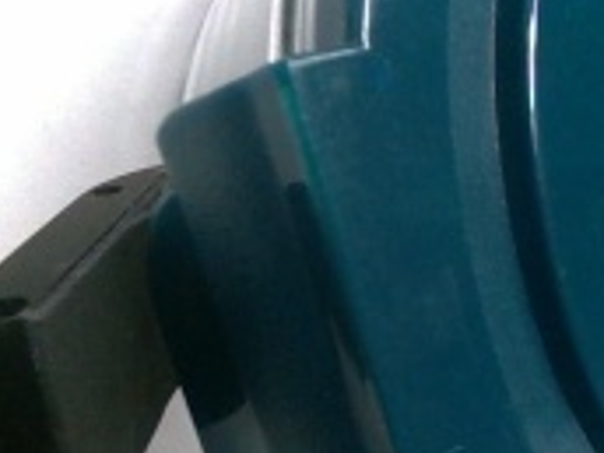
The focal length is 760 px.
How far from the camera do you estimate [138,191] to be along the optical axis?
0.285 feet

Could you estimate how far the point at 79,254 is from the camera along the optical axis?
74 mm

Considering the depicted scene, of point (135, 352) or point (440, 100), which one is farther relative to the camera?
point (135, 352)

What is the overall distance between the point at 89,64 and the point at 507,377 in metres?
0.09

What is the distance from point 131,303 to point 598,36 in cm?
5.2

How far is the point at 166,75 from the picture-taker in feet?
0.42

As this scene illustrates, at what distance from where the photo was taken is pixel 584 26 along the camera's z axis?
7.0cm

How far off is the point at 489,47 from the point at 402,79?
11 mm

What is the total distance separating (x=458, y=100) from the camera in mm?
59

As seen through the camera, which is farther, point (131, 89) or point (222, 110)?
point (131, 89)

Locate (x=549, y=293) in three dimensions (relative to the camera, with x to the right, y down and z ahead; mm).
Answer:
(23, 6, 69)

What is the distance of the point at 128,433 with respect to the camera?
0.249 ft

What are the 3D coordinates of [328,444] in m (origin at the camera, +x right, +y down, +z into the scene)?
(0.002, 0.017, 0.061)

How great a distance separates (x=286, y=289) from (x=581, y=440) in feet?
0.11

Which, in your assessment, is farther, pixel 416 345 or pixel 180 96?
pixel 180 96

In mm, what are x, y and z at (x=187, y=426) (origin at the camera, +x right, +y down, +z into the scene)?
(-17, 32, 125)

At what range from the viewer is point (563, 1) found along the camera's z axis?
0.07 m

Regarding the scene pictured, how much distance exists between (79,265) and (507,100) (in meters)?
0.04

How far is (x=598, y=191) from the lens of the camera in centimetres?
7.3

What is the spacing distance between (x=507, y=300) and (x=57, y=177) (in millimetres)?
76

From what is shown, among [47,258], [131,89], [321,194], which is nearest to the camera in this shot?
[321,194]

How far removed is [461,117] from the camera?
5.9 cm

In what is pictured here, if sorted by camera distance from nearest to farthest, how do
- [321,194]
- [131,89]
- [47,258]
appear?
[321,194]
[47,258]
[131,89]
